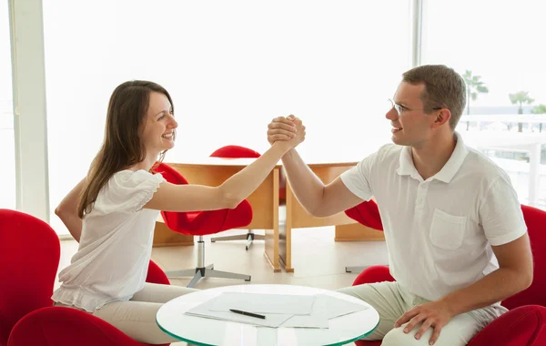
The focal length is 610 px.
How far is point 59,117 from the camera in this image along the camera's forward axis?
20.3 feet

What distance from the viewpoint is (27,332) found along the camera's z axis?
189cm

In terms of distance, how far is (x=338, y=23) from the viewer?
7.19 meters

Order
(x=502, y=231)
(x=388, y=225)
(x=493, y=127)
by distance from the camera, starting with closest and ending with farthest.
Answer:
(x=502, y=231)
(x=388, y=225)
(x=493, y=127)

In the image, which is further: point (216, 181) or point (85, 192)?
point (216, 181)

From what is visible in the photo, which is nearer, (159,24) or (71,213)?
(71,213)

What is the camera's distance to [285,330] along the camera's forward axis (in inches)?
65.1

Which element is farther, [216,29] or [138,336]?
[216,29]

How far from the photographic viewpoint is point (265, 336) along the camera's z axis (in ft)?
5.28

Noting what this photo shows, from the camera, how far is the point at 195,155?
6.57 metres

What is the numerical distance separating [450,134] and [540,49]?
340cm

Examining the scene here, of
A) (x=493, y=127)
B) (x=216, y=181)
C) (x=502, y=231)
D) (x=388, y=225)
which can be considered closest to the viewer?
(x=502, y=231)

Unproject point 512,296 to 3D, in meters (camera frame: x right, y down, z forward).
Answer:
(0.89, 0.46, 2.28)

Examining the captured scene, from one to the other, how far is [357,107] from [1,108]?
12.8ft

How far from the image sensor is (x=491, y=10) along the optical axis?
598 centimetres

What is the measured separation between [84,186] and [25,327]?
2.03 ft

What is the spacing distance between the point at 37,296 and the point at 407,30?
6108 mm

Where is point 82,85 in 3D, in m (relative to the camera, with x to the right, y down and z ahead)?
(-1.93, -0.89, 6.23)

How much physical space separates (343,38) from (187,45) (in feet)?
6.08

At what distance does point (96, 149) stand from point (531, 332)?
17.4ft

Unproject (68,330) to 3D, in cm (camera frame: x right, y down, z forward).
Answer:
(-63, 49, 191)

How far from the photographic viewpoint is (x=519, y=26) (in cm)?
551

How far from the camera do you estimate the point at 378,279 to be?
2.55 metres
